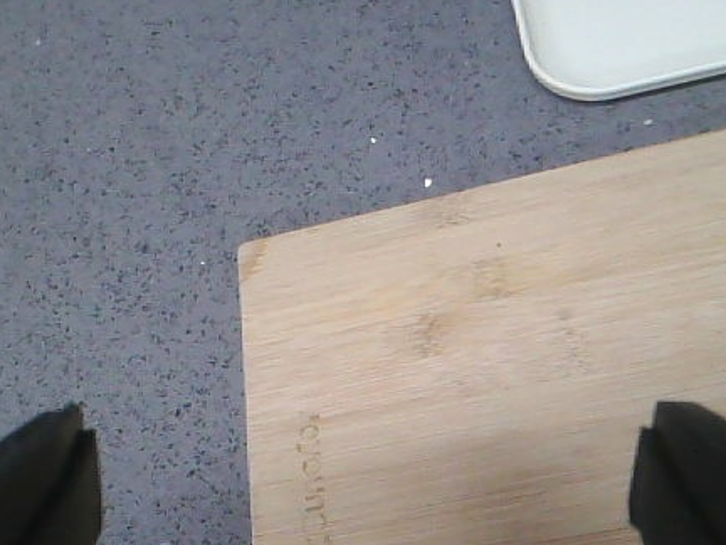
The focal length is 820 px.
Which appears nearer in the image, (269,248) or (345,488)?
(345,488)

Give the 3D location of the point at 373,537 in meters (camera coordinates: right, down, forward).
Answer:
(0.004, 0.097, 0.304)

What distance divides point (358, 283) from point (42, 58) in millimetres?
263

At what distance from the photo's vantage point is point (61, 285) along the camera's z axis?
1.343 feet

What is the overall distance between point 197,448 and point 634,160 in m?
0.22

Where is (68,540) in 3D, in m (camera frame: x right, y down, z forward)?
(-0.035, 0.032, 0.098)

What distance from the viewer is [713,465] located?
0.304 feet

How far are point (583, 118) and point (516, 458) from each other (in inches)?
6.44

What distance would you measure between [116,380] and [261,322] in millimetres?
78

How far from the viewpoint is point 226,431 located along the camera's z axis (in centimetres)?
35.4

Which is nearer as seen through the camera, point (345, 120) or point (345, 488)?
point (345, 488)

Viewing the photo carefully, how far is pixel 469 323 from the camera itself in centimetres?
33.2

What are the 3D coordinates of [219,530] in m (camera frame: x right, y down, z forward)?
(-0.058, 0.105, 0.336)

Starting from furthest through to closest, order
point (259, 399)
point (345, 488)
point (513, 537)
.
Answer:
point (259, 399)
point (345, 488)
point (513, 537)

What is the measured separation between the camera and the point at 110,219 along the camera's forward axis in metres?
0.42

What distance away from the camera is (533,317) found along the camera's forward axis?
0.33 m

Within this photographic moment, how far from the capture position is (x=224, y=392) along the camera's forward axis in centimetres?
36.3

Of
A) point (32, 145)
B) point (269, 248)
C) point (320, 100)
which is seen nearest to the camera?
point (269, 248)

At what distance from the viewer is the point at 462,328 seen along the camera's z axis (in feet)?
1.09

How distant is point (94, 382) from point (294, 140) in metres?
0.15

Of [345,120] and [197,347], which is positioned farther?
[345,120]

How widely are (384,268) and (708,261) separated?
0.13 m

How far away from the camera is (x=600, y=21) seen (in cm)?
39.8
